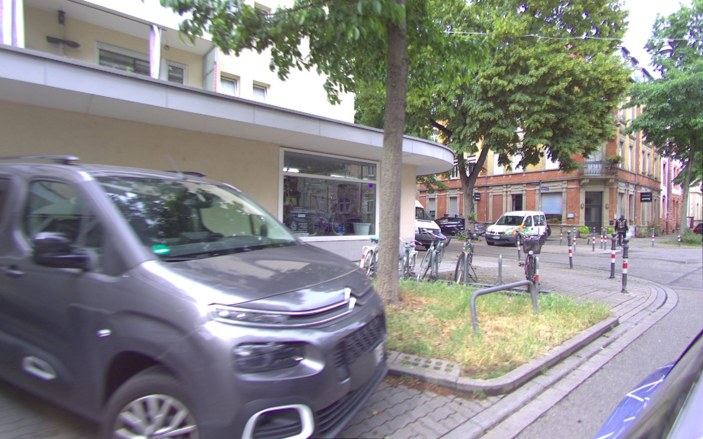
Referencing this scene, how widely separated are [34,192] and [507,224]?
1912cm

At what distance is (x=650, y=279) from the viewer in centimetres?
855

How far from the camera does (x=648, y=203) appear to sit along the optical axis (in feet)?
103

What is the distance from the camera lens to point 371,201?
11325mm

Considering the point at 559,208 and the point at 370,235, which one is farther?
the point at 559,208

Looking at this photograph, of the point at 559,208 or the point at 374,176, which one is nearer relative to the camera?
the point at 374,176

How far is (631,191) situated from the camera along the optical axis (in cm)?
2838

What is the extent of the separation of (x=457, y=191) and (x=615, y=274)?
27994 millimetres

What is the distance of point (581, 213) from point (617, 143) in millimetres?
5439

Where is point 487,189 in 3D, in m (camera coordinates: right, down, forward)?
(12.96, -2.27, 33.58)

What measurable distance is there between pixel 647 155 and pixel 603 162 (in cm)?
870

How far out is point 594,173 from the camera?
25.6m

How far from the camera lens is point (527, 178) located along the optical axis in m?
30.2

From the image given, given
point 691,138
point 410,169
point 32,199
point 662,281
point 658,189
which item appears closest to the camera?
point 32,199

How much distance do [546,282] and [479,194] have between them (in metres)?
27.8

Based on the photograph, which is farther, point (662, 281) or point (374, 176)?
point (374, 176)

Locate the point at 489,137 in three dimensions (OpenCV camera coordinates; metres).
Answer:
(6.63, -3.47, 16.85)

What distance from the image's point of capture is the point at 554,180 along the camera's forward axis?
28.2 metres

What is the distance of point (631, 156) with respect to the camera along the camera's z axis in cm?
2843

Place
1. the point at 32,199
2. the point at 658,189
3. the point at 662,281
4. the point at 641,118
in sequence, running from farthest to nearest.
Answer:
the point at 658,189
the point at 641,118
the point at 662,281
the point at 32,199

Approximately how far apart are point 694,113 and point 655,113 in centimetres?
176

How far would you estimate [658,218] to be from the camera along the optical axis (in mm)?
34471

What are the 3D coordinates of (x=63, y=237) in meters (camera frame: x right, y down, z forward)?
(-1.59, 0.12, 2.04)
